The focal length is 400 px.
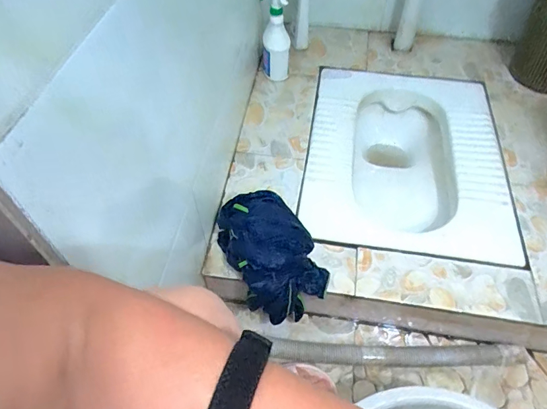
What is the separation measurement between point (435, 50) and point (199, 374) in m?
1.120

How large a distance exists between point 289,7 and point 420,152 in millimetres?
534

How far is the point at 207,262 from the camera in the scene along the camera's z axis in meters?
0.695

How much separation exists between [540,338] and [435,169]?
426mm

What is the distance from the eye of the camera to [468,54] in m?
1.052

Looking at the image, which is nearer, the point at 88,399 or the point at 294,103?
the point at 88,399

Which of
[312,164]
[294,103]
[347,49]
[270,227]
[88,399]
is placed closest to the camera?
[88,399]

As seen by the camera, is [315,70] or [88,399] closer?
[88,399]

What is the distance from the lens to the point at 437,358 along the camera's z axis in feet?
2.258

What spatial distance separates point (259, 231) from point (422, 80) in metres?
0.679

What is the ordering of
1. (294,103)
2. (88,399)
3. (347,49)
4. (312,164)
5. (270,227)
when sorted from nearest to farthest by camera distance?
(88,399) → (270,227) → (312,164) → (294,103) → (347,49)

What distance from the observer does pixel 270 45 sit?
0.950 m

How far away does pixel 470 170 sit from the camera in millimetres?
843

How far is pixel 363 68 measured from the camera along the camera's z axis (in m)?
1.054

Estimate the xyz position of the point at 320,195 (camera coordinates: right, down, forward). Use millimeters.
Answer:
(96, -18, 820)

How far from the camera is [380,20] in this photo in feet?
3.668

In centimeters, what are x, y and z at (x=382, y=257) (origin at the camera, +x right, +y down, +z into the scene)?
(19.4, 9.5, 70.9)

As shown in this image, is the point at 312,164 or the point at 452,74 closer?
the point at 312,164

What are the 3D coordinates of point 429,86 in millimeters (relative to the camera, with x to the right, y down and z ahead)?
(401, -305, 1024)

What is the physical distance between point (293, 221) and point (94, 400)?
0.499 metres

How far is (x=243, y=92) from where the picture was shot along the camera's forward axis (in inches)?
34.31

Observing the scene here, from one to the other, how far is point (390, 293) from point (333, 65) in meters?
0.635

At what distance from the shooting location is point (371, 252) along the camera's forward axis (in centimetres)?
71.3
